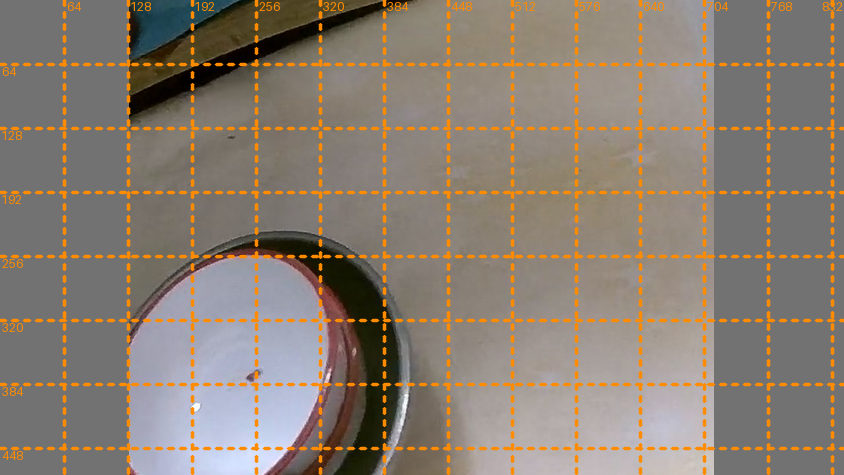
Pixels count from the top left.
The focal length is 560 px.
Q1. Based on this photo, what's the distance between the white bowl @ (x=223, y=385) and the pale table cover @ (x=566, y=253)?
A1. 140mm

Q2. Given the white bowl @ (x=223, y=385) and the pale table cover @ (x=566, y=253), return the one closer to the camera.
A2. The white bowl

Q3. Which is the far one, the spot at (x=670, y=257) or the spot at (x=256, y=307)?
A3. The spot at (x=670, y=257)

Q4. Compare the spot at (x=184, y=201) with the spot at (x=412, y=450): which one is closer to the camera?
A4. The spot at (x=412, y=450)

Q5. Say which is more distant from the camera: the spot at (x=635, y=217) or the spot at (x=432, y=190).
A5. The spot at (x=432, y=190)

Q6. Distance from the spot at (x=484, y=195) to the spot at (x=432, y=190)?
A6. 25mm

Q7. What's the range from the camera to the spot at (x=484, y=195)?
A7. 249mm

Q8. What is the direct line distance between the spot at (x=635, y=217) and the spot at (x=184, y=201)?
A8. 243mm

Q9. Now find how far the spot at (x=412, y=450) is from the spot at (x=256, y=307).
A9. 78mm

